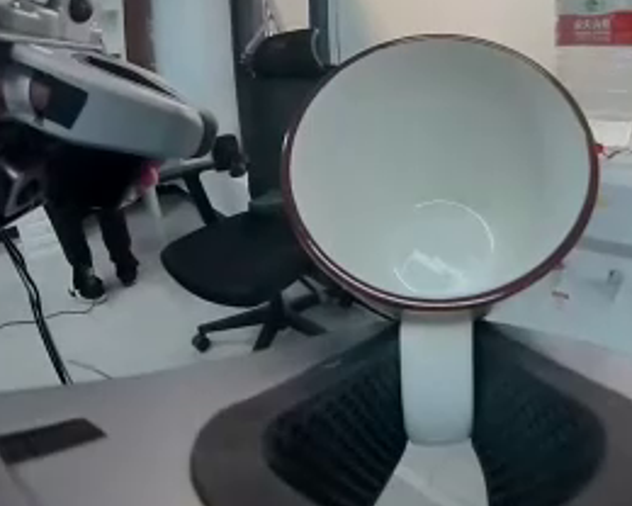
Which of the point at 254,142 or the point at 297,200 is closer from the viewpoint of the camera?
the point at 297,200

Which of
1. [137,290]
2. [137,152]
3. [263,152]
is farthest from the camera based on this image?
[137,290]

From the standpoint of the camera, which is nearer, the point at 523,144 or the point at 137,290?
the point at 523,144

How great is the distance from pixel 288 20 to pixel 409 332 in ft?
7.582

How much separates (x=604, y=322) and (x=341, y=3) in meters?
1.758

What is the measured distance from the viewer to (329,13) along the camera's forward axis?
1600 millimetres

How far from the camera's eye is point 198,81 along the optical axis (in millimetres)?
2396

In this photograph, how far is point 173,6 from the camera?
7.893 feet

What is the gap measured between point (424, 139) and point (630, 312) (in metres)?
0.699

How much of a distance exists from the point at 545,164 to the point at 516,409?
66mm

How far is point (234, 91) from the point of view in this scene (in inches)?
98.11

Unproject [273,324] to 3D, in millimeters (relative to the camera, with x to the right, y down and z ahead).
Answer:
(-162, 269, 1483)

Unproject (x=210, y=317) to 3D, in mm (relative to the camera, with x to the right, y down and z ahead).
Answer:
(-480, 296, 1796)

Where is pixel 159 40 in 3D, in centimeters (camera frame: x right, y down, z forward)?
(-141.9, -163.5, 280.9)

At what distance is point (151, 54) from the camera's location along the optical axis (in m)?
2.997

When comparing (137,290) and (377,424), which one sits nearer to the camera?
(377,424)

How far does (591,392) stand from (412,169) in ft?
0.243

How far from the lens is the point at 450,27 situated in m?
1.157

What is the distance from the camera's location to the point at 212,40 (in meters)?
2.292

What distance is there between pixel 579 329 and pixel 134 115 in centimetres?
80.5

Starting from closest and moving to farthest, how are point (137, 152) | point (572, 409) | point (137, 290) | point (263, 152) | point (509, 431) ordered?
point (572, 409), point (509, 431), point (137, 152), point (263, 152), point (137, 290)

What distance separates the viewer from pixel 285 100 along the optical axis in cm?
132.7

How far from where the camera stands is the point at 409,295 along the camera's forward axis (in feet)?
0.313
